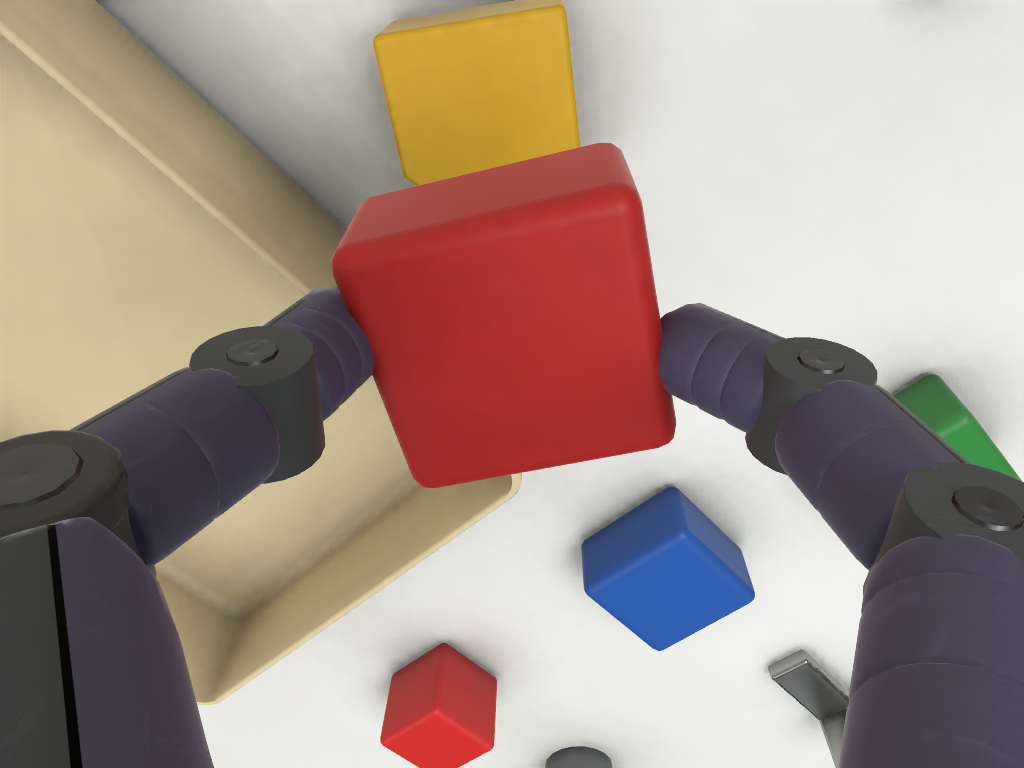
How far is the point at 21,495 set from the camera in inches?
3.20

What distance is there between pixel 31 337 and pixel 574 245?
0.241m

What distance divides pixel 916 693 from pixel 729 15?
20.2 cm

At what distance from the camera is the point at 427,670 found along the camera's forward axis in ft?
1.157

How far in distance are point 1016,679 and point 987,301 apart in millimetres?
235

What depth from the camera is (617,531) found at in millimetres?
310

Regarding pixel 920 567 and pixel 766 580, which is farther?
pixel 766 580

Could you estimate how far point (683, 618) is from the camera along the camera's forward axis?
0.306 meters

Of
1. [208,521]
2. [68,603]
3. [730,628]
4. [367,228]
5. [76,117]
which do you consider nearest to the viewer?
[68,603]

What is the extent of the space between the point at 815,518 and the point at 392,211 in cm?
25.0

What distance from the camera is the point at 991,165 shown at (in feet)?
0.783

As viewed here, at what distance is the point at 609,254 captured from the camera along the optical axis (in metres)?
0.118

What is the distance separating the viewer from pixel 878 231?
25.1cm

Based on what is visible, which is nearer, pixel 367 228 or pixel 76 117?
pixel 367 228

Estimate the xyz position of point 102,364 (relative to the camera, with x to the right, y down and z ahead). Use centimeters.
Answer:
(-14.9, -0.7, 28.2)

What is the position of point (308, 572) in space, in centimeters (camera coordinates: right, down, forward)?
(-8.6, 8.0, 32.7)

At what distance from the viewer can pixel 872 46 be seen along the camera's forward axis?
222 mm

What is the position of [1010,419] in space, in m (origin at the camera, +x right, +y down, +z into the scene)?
(0.186, 0.013, 0.288)

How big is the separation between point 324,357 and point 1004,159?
0.742 ft

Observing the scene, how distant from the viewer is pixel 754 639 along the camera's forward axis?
1.168 feet

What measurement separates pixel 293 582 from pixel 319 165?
0.594 ft

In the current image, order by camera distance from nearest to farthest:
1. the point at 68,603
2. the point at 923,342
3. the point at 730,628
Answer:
the point at 68,603 → the point at 923,342 → the point at 730,628

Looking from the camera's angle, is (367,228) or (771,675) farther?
(771,675)
